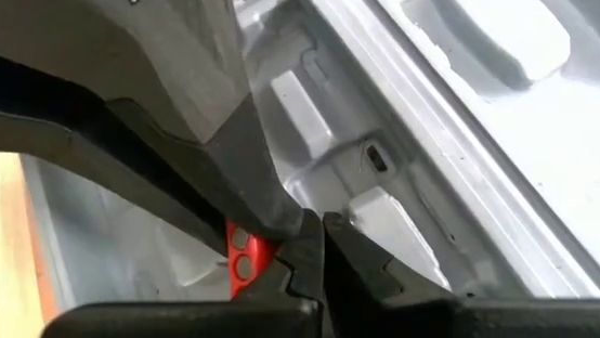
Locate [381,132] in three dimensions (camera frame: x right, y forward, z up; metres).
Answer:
(0.027, 0.118, 0.012)

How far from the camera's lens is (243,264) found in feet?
0.33

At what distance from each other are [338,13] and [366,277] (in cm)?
9.3

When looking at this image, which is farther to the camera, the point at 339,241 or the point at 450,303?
the point at 339,241

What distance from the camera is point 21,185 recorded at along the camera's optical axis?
15.3 centimetres

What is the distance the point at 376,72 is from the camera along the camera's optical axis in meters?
0.12

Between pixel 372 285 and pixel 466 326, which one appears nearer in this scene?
pixel 466 326

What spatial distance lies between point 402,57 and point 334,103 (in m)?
0.03

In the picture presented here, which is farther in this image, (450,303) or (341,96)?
(341,96)

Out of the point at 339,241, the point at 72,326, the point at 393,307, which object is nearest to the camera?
the point at 72,326

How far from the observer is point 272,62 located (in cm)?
12.7

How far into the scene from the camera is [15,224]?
149 mm

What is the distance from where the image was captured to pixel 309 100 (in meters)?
0.12

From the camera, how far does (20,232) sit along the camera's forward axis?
14.7 cm

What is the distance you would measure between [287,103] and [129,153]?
0.179ft

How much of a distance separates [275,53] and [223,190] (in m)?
0.07

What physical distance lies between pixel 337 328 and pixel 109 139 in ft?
0.24

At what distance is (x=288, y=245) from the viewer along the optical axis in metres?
0.08

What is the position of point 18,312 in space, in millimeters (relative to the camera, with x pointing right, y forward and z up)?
(-113, 136, -57)

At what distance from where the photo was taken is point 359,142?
119 millimetres

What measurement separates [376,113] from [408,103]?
0.038ft

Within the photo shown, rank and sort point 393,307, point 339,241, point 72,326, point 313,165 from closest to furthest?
point 72,326 < point 393,307 < point 339,241 < point 313,165

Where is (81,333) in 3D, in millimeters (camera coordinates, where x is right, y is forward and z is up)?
(-22, 34, -16)
